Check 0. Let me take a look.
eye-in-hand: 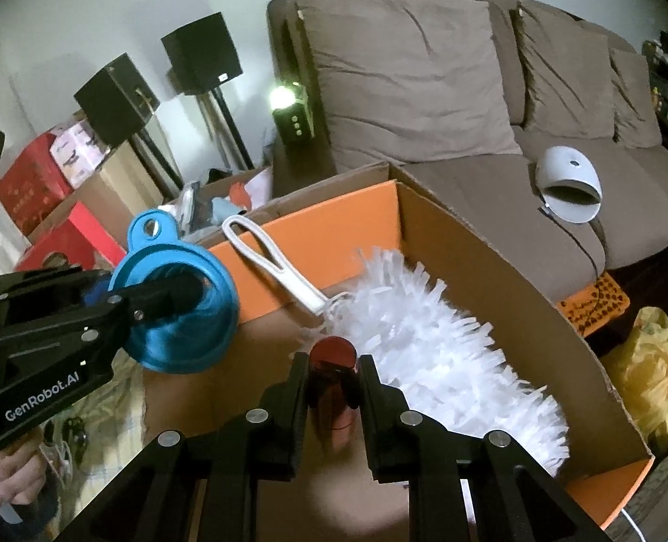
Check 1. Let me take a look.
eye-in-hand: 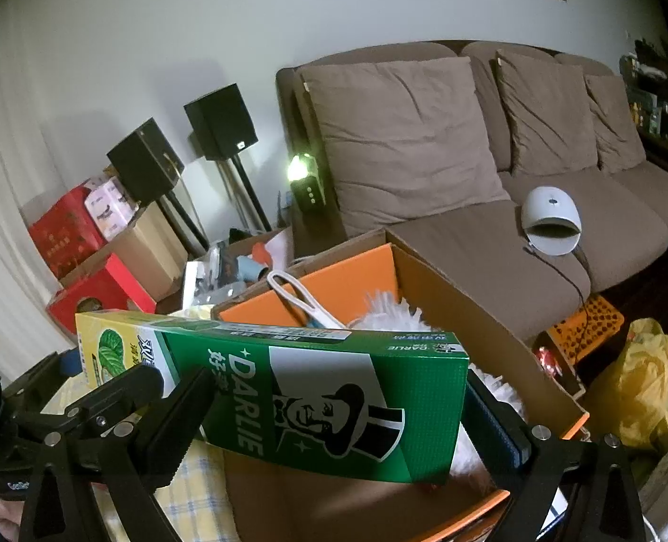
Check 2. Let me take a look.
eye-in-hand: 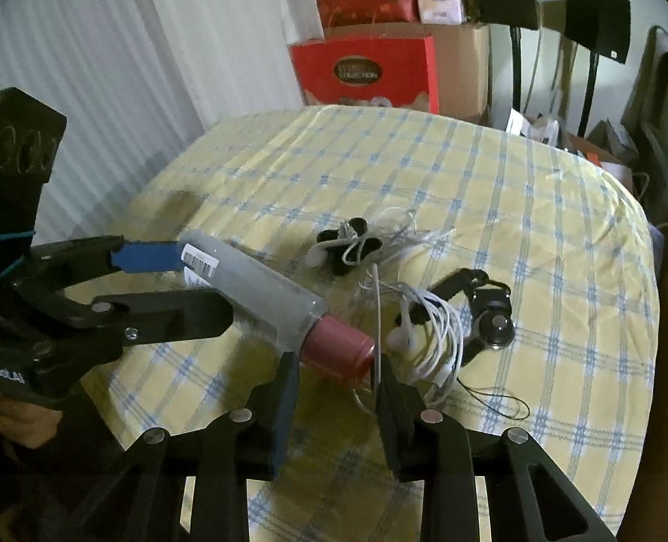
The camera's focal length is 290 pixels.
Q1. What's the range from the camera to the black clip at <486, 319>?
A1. 13.6 cm

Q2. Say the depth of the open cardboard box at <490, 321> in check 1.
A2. 22.5 cm

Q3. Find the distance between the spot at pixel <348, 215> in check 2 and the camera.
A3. 21.4 cm

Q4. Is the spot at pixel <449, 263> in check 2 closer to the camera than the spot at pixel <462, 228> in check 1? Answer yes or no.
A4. yes

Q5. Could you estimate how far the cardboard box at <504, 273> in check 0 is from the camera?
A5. 16.6 cm

